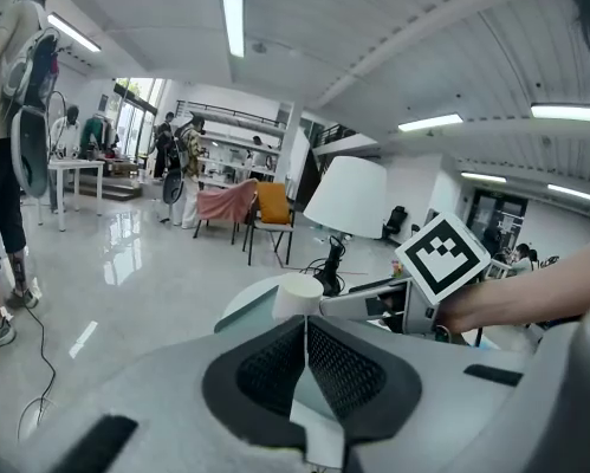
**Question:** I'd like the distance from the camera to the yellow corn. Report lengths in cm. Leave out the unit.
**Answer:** Not in the image

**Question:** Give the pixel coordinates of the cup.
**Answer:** (297, 297)

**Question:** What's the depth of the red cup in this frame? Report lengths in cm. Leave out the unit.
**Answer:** No red cup in this image

